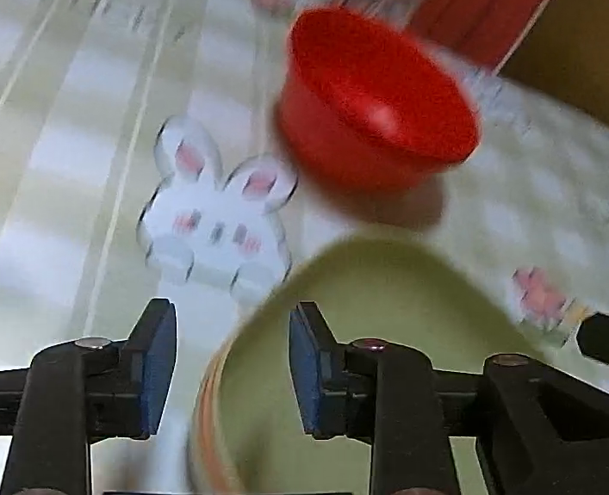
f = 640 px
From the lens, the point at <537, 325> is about 34 cm away.
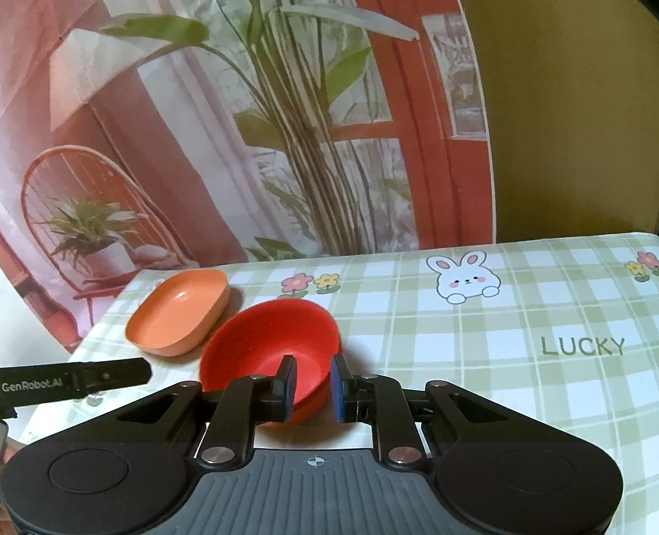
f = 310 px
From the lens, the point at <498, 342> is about 25 cm away.
